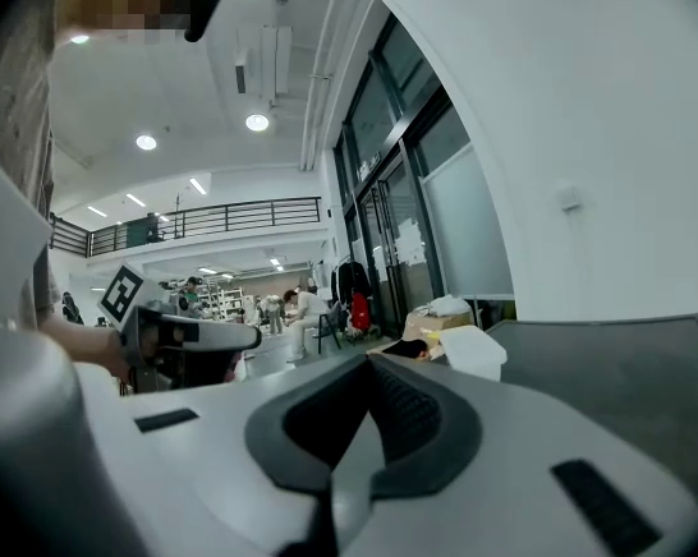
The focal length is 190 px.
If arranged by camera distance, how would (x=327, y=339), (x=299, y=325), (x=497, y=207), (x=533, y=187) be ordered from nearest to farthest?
(x=533, y=187), (x=497, y=207), (x=299, y=325), (x=327, y=339)

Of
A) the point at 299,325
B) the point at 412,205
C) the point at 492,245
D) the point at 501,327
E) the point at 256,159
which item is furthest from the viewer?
the point at 256,159

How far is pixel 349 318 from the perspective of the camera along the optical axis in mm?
3187

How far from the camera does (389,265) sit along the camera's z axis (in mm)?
2618

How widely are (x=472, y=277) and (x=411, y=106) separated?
1.813 m

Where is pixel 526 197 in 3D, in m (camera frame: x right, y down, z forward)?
(0.821, -0.364, 0.629)

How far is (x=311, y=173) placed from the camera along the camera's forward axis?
206.04 inches

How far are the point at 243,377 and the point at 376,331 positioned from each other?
216.0 cm

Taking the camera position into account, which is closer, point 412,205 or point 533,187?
point 533,187

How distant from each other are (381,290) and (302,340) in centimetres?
151.9

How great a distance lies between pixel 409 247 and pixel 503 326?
5.817 feet

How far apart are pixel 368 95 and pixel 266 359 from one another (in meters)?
4.842

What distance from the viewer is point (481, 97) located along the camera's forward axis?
635 millimetres

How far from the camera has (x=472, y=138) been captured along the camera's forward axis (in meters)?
0.792

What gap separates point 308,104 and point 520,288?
179.21 inches

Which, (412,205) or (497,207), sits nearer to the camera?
(497,207)

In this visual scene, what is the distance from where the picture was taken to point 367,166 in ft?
8.463

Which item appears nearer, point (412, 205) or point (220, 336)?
point (220, 336)

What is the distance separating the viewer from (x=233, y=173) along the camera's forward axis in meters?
4.663

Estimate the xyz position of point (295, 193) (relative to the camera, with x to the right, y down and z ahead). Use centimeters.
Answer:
(-154.1, -237.6, 506.6)

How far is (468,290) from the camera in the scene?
1473 mm

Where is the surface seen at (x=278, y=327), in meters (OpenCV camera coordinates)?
(-1.933, 1.351, 5.116)

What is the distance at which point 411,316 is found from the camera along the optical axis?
1.607m
